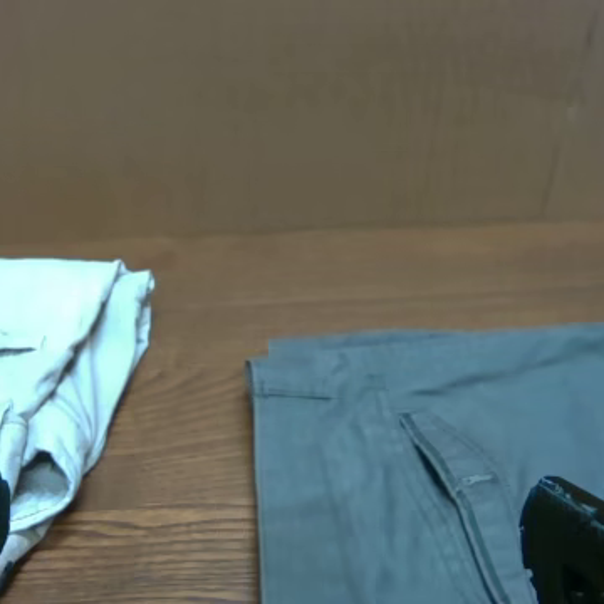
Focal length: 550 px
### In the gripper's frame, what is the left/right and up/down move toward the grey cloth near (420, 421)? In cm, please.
Move the gripper 9.1 cm right and 13.8 cm down.

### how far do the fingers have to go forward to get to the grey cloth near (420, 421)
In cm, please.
About 19.6 cm.

